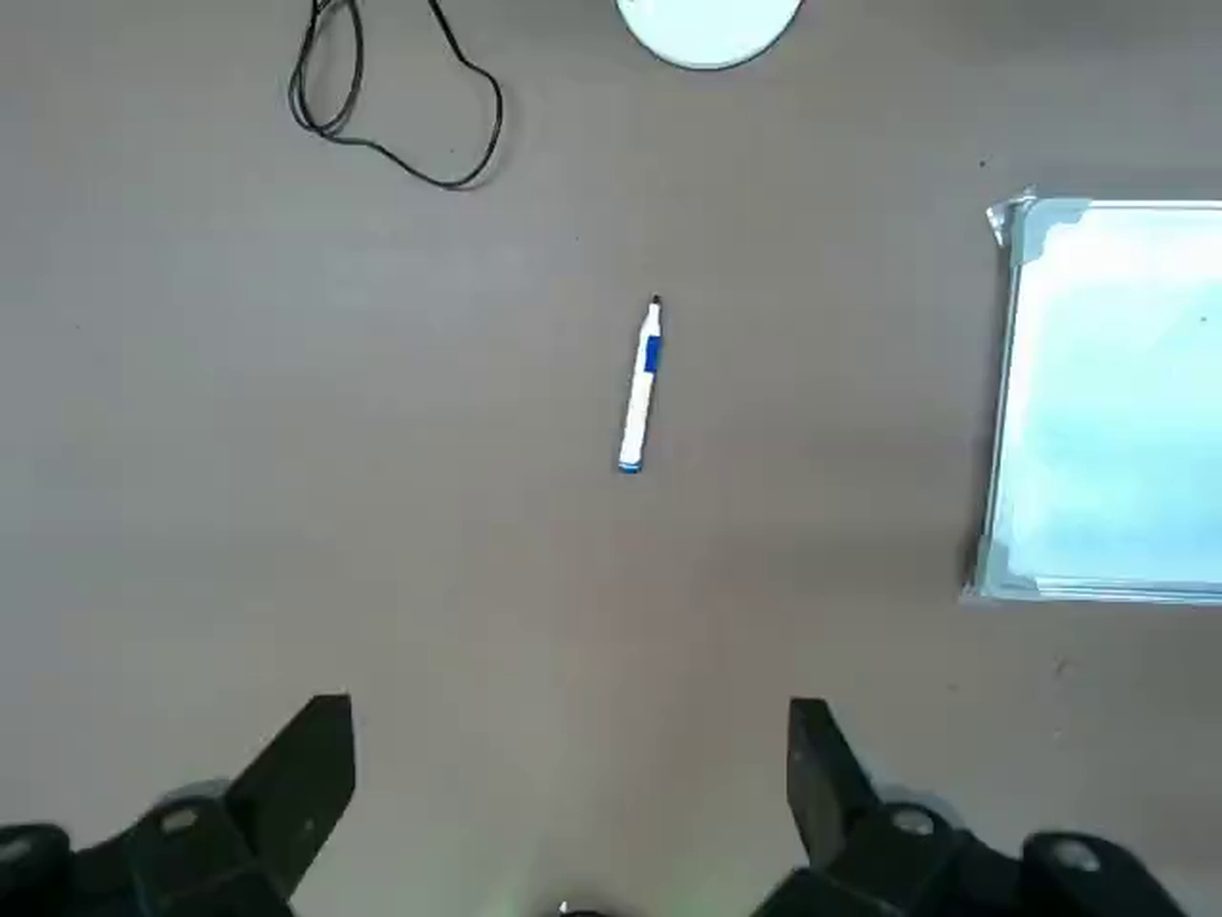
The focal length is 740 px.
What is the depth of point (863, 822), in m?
0.099
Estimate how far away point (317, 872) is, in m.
0.660
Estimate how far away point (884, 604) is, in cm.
58.8
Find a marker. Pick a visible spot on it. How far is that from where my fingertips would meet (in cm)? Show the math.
Where the fingertips would meet: at (575, 709), depth ≈ 15.6 cm
Marker: at (640, 388), depth ≈ 56.8 cm
Ahead = object depth − fingertip depth = 56.8 − 15.6 = 41.2 cm
Right of the fingertips ≈ 2.8 cm
Down from the fingertips ≈ -11.2 cm
Total distance = √(ahead² + right² + down²) = √(41.2² + 2.8² + (-11.2)²) = 42.8 cm
